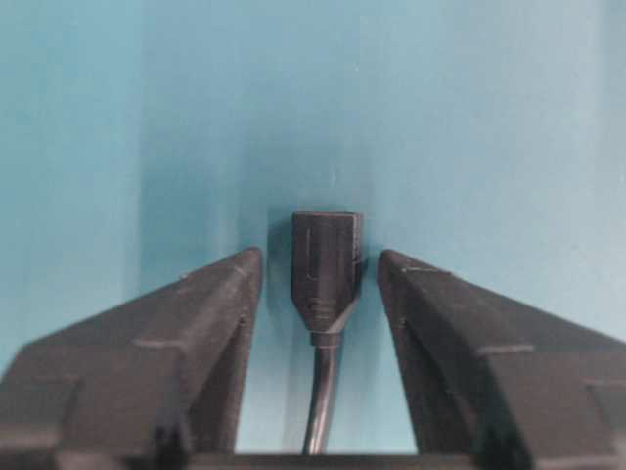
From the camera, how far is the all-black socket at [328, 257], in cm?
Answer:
15.9 cm
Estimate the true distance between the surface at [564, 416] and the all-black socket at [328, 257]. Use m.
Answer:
0.096 m
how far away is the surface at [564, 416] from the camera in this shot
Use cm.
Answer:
6.7 cm
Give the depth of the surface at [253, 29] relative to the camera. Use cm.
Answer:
15.5 cm
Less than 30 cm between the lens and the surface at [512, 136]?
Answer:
Yes
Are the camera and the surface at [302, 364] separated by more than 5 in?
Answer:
Yes
